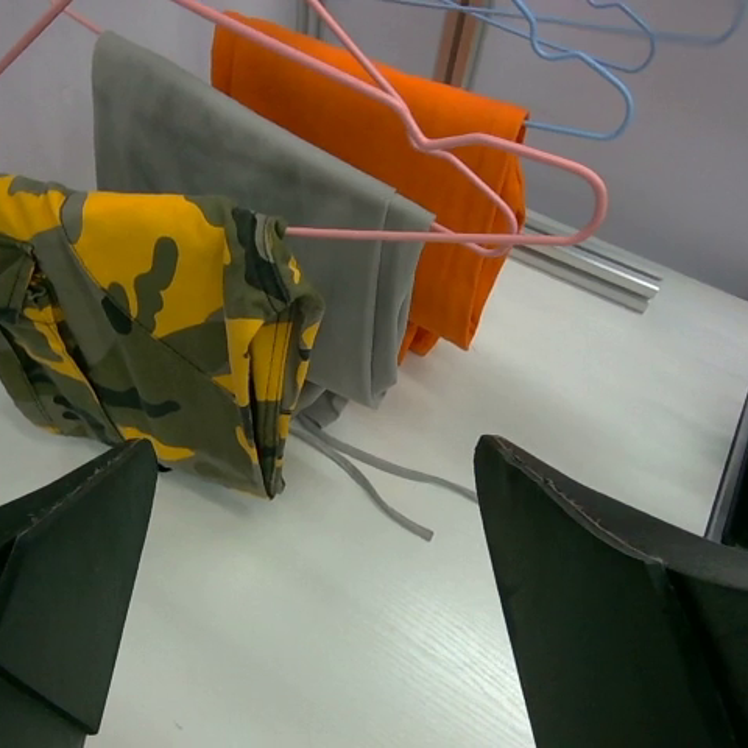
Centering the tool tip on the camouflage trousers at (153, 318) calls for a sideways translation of 3.7 inches to the left.
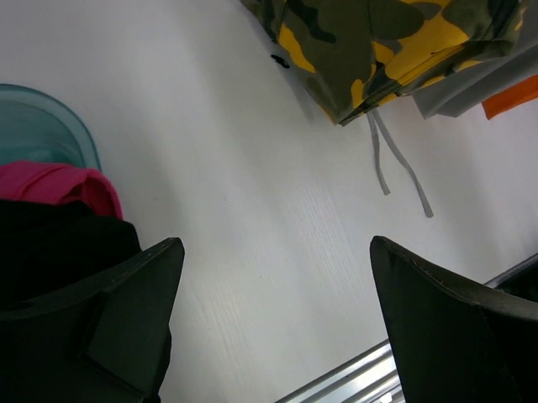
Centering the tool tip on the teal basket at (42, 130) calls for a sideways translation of 9.8 inches to the left.
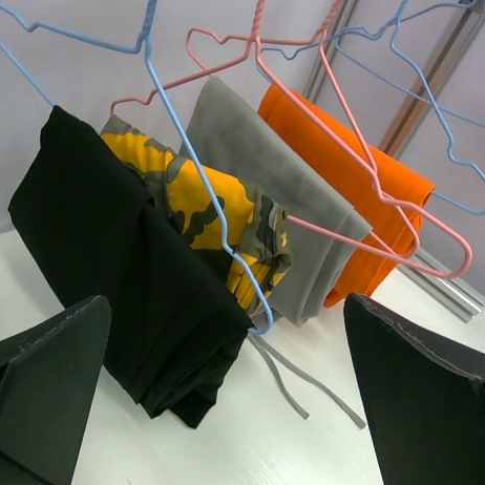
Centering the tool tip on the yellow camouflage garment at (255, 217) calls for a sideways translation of 1.0 inches to the right.
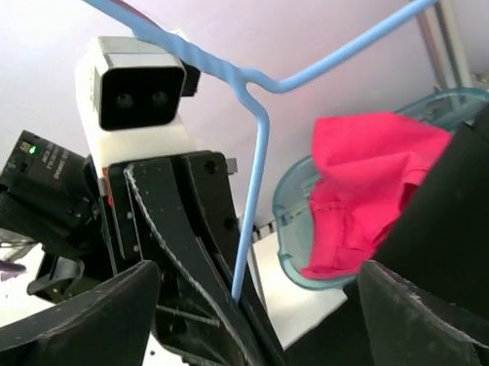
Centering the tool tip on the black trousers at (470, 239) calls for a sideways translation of 4.5 inches to the right.
